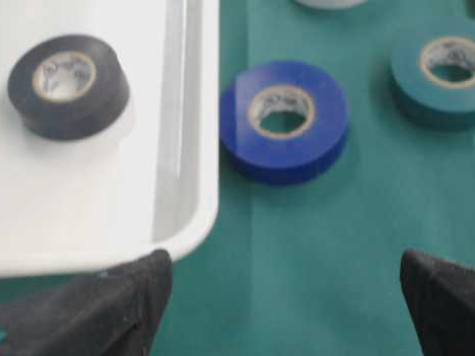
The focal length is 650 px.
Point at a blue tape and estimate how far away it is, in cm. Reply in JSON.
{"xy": [291, 157], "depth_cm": 34.7}
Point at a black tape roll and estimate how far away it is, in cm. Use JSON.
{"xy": [68, 85], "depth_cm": 39.8}
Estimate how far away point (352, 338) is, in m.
0.316
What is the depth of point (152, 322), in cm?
15.2
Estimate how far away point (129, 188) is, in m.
0.363
